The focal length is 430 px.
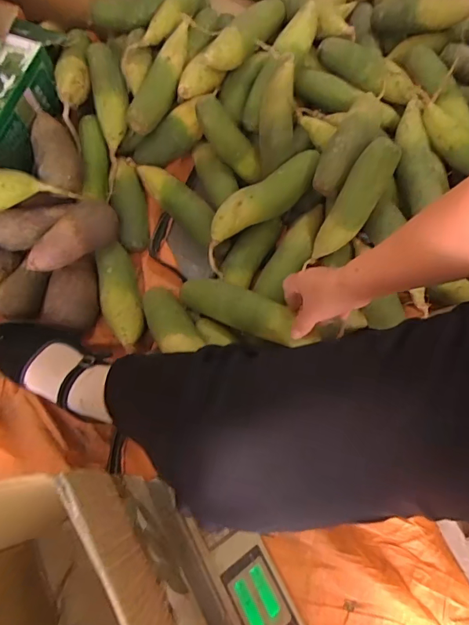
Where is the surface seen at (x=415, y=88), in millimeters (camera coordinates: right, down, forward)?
(297, -367, 707)

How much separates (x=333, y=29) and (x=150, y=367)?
0.678 m

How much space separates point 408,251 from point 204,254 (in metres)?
0.402

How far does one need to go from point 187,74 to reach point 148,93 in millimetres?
79

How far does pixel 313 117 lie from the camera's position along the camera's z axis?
71.4cm

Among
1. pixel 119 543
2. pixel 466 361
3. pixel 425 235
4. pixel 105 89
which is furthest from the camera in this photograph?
pixel 105 89

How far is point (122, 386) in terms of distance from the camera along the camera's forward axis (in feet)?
1.345

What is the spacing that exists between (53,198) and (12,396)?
31.4 centimetres

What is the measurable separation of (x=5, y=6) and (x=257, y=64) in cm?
58.7

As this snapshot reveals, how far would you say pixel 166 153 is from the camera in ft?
2.479

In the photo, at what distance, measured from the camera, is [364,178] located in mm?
594

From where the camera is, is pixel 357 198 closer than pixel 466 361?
No

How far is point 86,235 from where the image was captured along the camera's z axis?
63.6 cm

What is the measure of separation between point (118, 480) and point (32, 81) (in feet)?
2.137

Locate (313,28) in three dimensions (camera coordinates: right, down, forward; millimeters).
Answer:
(130, -467, 708)

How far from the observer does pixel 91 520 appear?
0.259 meters

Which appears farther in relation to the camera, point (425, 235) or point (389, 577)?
point (389, 577)

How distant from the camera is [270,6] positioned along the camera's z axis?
2.461ft

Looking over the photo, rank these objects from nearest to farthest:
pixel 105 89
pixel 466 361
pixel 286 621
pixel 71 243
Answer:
pixel 466 361 → pixel 286 621 → pixel 71 243 → pixel 105 89

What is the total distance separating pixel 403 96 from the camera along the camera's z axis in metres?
0.736

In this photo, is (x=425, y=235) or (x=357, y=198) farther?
(x=357, y=198)

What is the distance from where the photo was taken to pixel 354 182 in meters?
0.595

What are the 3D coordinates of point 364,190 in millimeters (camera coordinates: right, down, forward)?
(181, -171, 602)
